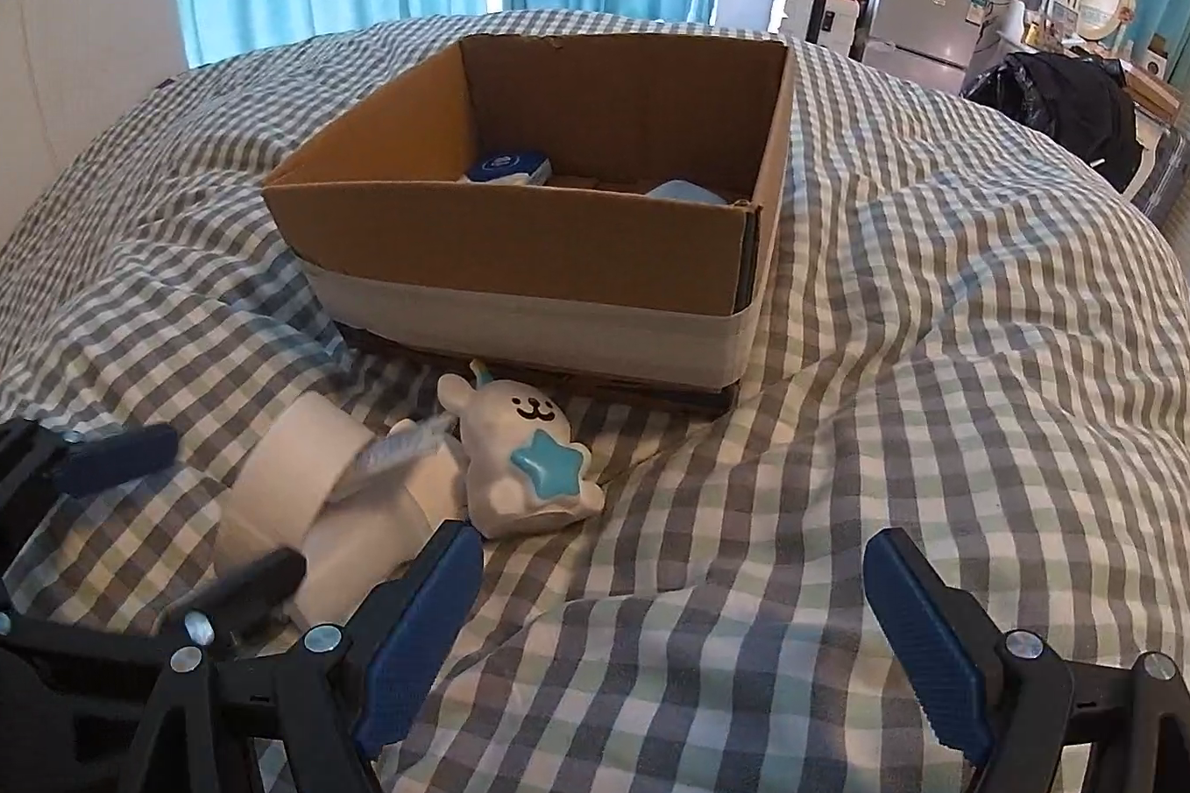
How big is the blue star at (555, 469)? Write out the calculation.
True size ≈ 2.6 cm
Edge pixels: (532, 437), (574, 495)
Size in pixels = √((574 − 532)² + (495 − 437)²) = 72 px
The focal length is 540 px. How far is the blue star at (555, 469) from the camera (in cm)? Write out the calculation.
Distance = focal length × true size ÷ size in pixels = 540 × 2.6 ÷ 72 = 19.5 cm
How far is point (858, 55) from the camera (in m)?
1.540
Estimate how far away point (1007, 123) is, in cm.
52.6
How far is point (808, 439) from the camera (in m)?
0.207
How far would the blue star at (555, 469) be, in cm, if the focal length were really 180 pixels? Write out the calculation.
Distance = focal length × true size ÷ size in pixels = 180 × 2.6 ÷ 72 = 6.5 cm
